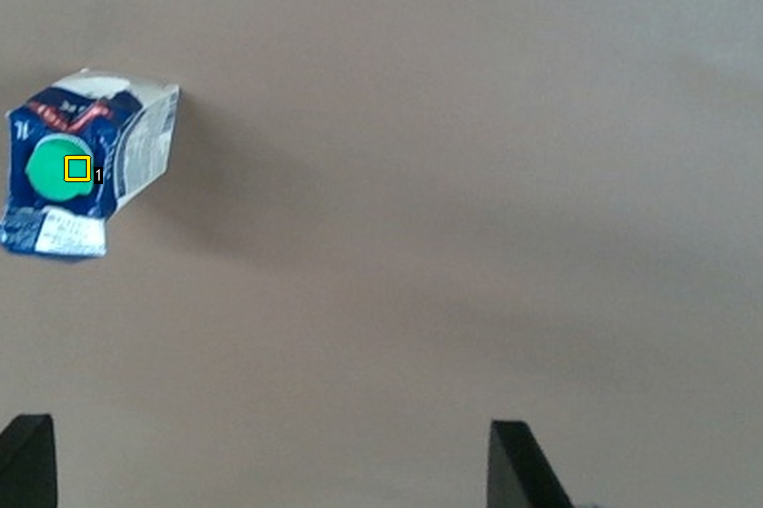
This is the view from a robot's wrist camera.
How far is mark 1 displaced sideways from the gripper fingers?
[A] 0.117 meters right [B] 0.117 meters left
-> B
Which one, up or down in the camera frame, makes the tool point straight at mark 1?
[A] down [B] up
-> B
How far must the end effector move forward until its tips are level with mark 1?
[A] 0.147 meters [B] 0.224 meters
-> B
